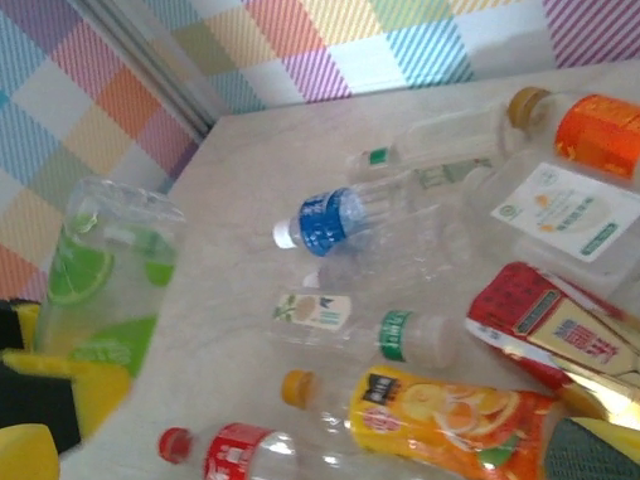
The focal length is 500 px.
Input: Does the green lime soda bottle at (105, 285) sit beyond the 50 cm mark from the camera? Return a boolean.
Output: false
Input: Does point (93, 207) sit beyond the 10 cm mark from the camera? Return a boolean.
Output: true
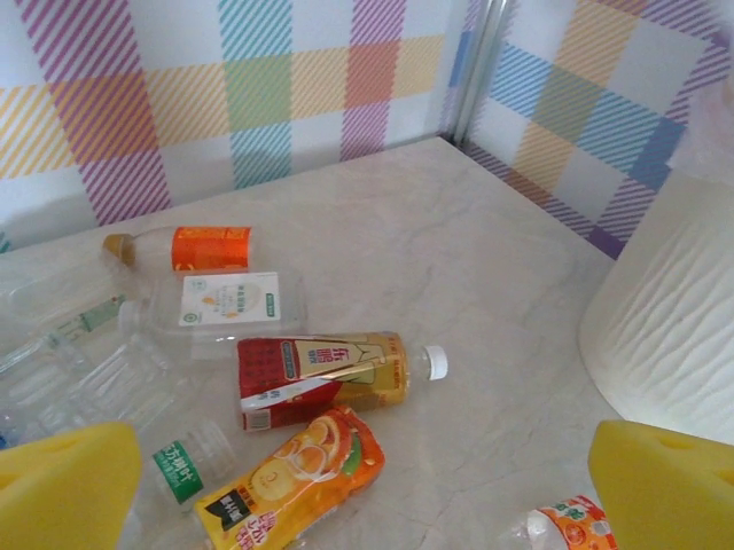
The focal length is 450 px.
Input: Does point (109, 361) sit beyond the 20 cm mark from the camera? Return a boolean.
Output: true
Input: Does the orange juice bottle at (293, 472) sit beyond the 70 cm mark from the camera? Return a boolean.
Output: false
